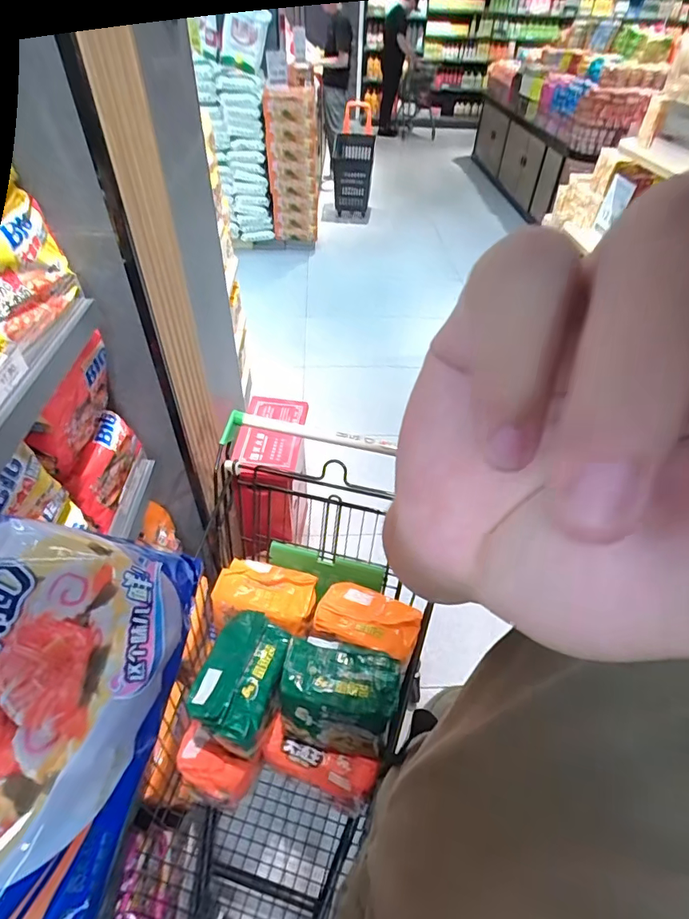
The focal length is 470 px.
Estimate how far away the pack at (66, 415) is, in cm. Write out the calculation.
Opposite edges: (104, 344), (37, 455)
Real size ~ 20.7 cm
Size in the image = sqrt((104 - 37)**2 + (455 - 344)**2) = 130 px
Distance from the camera = focal length * real size / size in the image = 470 * 20.7 / 130 = 74.8 cm
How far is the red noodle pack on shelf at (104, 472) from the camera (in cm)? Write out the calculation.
Opposite edges: (128, 425), (84, 518)
Real size ~ 18.6 cm
Size in the image = sqrt((128 - 84)**2 + (518 - 425)**2) = 103 px
Distance from the camera = focal length * real size / size in the image = 470 * 18.6 / 103 = 84.9 cm
